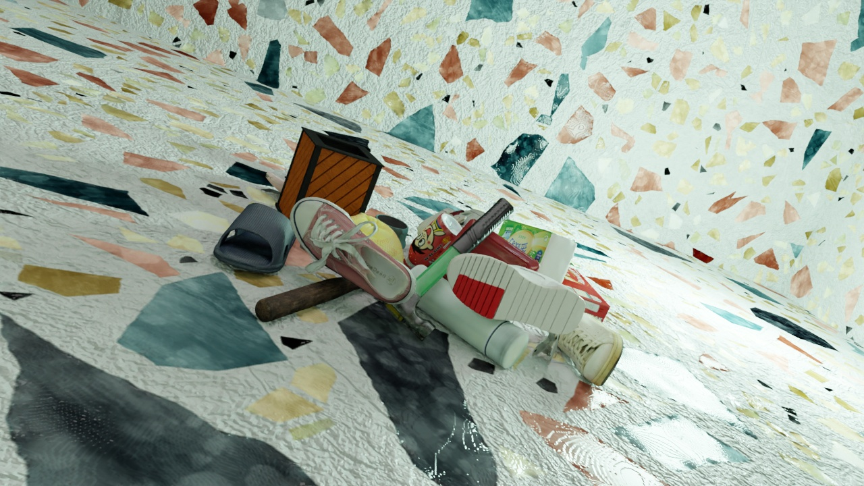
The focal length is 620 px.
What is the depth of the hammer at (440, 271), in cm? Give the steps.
Edge pixels: (503, 198), (415, 331)
True span across the view ≈ 26.4 cm
Span in pixels = sqrt((503 - 415)^2 + (331 - 198)^2) = 159 px
Depth = focal length * true span / span in pixels = 620 * 26.4 / 159 = 102.9 cm
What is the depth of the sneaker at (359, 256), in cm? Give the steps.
Edge pixels: (291, 221), (414, 278)
True span across the view ≈ 20.0 cm
Span in pixels = sqrt((414 - 291)^2 + (278 - 221)^2) = 136 px
Depth = focal length * true span / span in pixels = 620 * 20.0 / 136 = 91.2 cm
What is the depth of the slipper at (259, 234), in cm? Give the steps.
Edge pixels: (270, 207), (240, 270)
True span across the view ≈ 11.4 cm
Span in pixels = sqrt((270 - 240)^2 + (270 - 207)^2) = 70 px
Depth = focal length * true span / span in pixels = 620 * 11.4 / 70 = 101.0 cm
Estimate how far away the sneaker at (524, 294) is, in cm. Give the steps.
Edge pixels: (446, 274), (582, 316)
True span across the view ≈ 22.7 cm
Span in pixels = sqrt((582 - 446)^2 + (316 - 274)^2) = 142 px
Depth = focal length * true span / span in pixels = 620 * 22.7 / 142 = 99.1 cm
